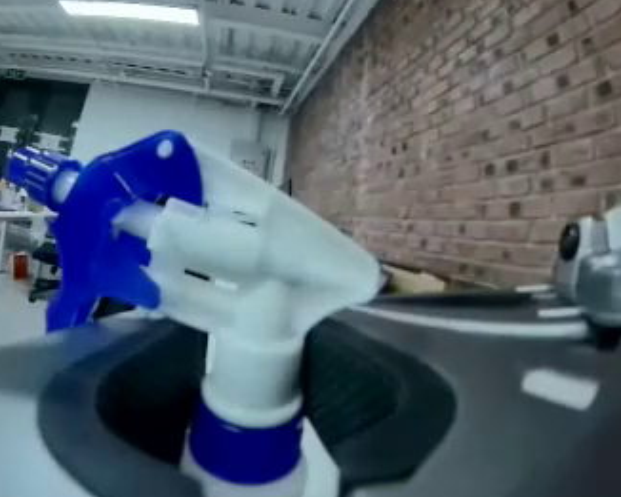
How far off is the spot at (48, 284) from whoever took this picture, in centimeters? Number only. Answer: 179.7
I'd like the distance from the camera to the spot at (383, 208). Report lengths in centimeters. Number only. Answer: 130.1
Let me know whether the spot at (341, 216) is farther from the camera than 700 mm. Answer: Yes.
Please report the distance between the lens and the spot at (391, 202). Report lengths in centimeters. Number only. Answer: 125.2
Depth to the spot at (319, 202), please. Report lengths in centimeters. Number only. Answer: 205.4
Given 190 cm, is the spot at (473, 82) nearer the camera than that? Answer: Yes.
